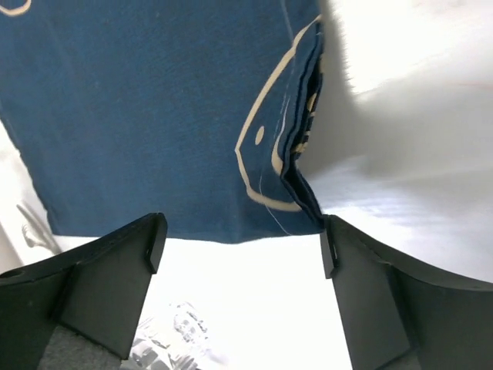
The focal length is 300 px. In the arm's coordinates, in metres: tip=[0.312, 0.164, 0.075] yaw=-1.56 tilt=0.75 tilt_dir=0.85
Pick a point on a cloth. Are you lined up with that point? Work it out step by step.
Cloth: pixel (172, 108)
Where the gripper would land, going straight down: (277, 196)
Error right in the image ≈ -0.102 m
Error up in the image ≈ 0.039 m
Image right, in the arm's axes = (cos(yaw), sin(yaw)) = (cos(-1.56), sin(-1.56)) = (0.011, -1.000)
Image up, in the arm's axes = (-sin(yaw), cos(yaw)) = (1.000, 0.011)
Move = error right * image right + error up * image up = -0.102 * (0.011, -1.000) + 0.039 * (1.000, 0.011) = (0.038, 0.102) m
Goal = tip + move = (0.312, 0.164) + (0.038, 0.102) = (0.350, 0.266) m
Distance to move = sqrt(0.038^2 + 0.102^2) = 0.109 m
Lined up (within 0.02 m)? 0.109 >= 0.02, so no
